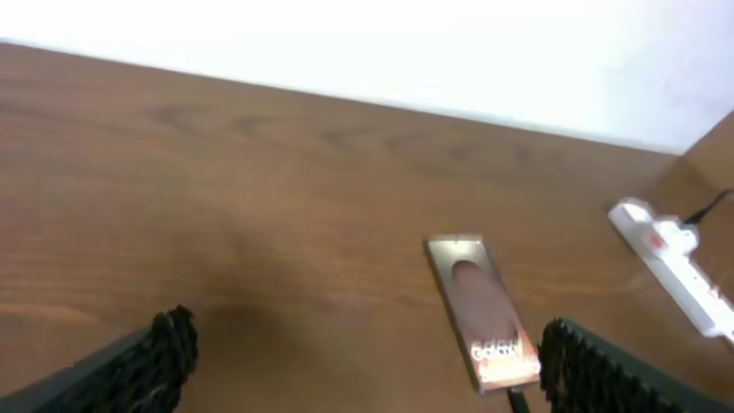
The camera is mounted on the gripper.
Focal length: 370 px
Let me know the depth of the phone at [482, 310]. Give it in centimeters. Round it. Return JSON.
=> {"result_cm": 37}
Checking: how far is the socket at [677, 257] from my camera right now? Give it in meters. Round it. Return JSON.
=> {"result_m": 0.50}
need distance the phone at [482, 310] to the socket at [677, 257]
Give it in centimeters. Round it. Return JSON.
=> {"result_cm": 34}
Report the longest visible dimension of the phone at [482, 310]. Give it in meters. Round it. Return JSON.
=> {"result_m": 0.17}
